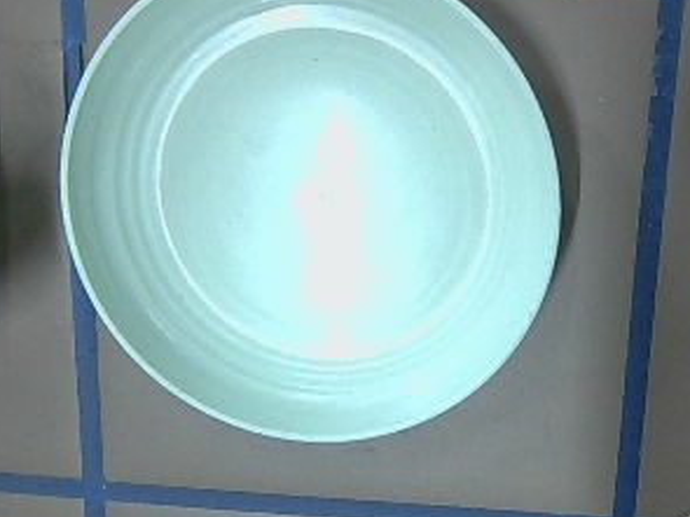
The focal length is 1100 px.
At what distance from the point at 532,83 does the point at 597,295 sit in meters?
0.09

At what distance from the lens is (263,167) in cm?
45.4

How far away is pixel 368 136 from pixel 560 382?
0.13 meters

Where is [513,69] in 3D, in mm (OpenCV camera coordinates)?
(63, -71, 406)

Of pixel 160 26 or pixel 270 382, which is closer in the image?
pixel 160 26

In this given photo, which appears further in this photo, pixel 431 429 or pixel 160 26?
pixel 431 429

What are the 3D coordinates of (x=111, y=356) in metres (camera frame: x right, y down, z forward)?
(-0.100, 0.043, 0.496)

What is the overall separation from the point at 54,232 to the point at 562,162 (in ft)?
0.71

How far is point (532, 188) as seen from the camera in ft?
1.39

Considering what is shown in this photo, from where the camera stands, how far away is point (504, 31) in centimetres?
42.8

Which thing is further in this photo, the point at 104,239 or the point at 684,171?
the point at 104,239

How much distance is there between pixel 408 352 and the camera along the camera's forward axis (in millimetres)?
457

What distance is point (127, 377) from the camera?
0.50 m

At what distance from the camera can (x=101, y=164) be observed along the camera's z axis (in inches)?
17.92

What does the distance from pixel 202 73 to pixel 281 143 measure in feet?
0.13

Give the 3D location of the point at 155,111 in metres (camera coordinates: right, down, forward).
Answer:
(-0.074, -0.058, 0.452)

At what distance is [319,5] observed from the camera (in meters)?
0.43

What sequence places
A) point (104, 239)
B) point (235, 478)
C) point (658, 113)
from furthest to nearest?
point (235, 478), point (104, 239), point (658, 113)

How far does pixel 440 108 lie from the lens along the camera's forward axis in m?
0.43

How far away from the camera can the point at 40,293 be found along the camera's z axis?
49.5cm

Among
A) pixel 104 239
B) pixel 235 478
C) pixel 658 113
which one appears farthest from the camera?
pixel 235 478

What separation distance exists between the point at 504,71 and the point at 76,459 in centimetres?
26.0

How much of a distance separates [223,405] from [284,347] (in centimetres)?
3.4
